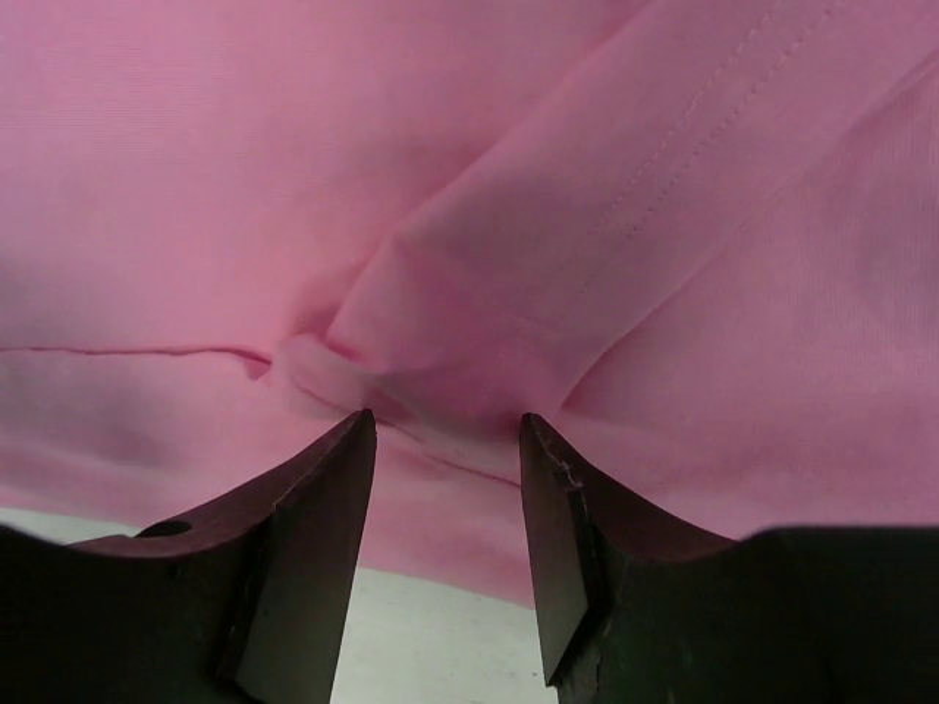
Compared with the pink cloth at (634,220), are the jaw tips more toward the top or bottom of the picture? bottom
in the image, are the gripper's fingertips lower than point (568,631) no
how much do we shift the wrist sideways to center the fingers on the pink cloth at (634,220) right 4.4cm
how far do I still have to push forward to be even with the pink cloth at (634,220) 2.6cm
